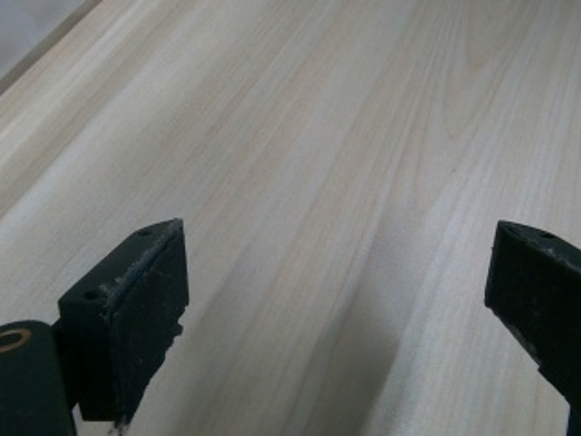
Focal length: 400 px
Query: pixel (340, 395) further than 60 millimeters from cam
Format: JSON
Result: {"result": true}
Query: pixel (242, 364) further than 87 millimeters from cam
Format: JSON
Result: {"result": true}
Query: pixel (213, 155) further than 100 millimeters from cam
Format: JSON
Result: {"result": true}
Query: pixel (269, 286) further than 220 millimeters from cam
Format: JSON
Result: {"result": false}
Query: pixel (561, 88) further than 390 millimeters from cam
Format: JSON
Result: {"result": false}
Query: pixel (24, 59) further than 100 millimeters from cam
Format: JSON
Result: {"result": true}
